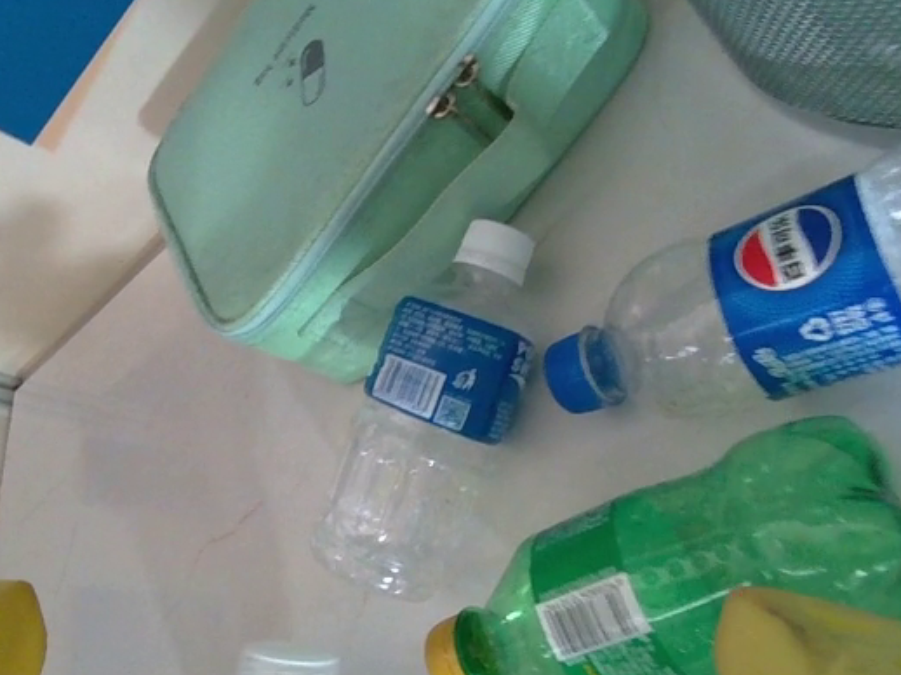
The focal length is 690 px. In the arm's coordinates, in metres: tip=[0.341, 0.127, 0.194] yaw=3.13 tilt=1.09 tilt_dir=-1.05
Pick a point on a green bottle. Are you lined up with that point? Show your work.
Green bottle: pixel (595, 621)
Where the gripper would land if lowered straight down: (775, 646)
Gap right in the picture ≈ -0.032 m
Gap up in the picture ≈ 0.006 m
Picture right, in the arm's axes = (cos(yaw), sin(yaw)) = (cos(3.13), sin(3.13)) = (-1.000, 0.012)
Picture up, in the arm's axes = (-sin(yaw), cos(yaw)) = (-0.012, -1.000)
Move = gap right × picture right + gap up × picture up = -0.032 × (-1.000, 0.012) + 0.006 × (-0.012, -1.000) = (0.032, -0.006) m
Target = tip + move = (0.341, 0.127) + (0.032, -0.006) = (0.373, 0.121) m
Length of the move = √(0.032² + (-0.006)²) = 0.033 m
Lined up (within 0.02 m)? 0.033 ≥ 0.02, so no
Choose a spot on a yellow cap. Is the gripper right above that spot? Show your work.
Yellow cap: pixel (446, 670)
Where the gripper would land if lowered straight down: (775, 646)
Gap right in the picture ≈ -0.099 m
Gap up in the picture ≈ -0.008 m
Picture right, in the arm's axes = (cos(yaw), sin(yaw)) = (cos(3.13), sin(3.13)) = (-1.000, 0.012)
Picture up, in the arm's axes = (-sin(yaw), cos(yaw)) = (-0.012, -1.000)
Move = gap right × picture right + gap up × picture up = -0.099 × (-1.000, 0.012) + (-0.008) × (-0.012, -1.000) = (0.099, 0.007) m
Target = tip + move = (0.341, 0.127) + (0.099, 0.007) = (0.440, 0.134) m
Length of the move = √(0.099² + 0.007²) = 0.099 m
Lined up (within 0.02 m)? 0.099 ≥ 0.02, so no
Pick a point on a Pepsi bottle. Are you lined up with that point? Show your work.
Pepsi bottle: pixel (797, 300)
Where the gripper would land if lowered straight down: (775, 646)
Gap right in the picture ≈ 0.038 m
Gap up in the picture ≈ 0.086 m
Picture right, in the arm's axes = (cos(yaw), sin(yaw)) = (cos(3.13), sin(3.13)) = (-1.000, 0.012)
Picture up, in the arm's axes = (-sin(yaw), cos(yaw)) = (-0.012, -1.000)
Move = gap right × picture right + gap up × picture up = 0.038 × (-1.000, 0.012) + 0.086 × (-0.012, -1.000) = (-0.039, -0.086) m
Target = tip + move = (0.341, 0.127) + (-0.039, -0.086) = (0.302, 0.041) m
Length of the move = √((-0.039)² + (-0.086)²) = 0.094 m
Lined up (within 0.02 m)? 0.094 ≥ 0.02, so no
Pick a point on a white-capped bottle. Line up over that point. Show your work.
White-capped bottle: pixel (446, 383)
Where the gripper would land if lowered straight down: (775, 646)
Gap right in the picture ≈ -0.080 m
Gap up in the picture ≈ 0.093 m
Picture right, in the arm's axes = (cos(yaw), sin(yaw)) = (cos(3.13), sin(3.13)) = (-1.000, 0.012)
Picture up, in the arm's axes = (-sin(yaw), cos(yaw)) = (-0.012, -1.000)
Move = gap right × picture right + gap up × picture up = -0.080 × (-1.000, 0.012) + 0.093 × (-0.012, -1.000) = (0.079, -0.094) m
Target = tip + move = (0.341, 0.127) + (0.079, -0.094) = (0.420, 0.033) m
Length of the move = √(0.079² + (-0.094)²) = 0.123 m
Lined up to begin with (within 0.02 m)? 0.123 ≥ 0.02, so no
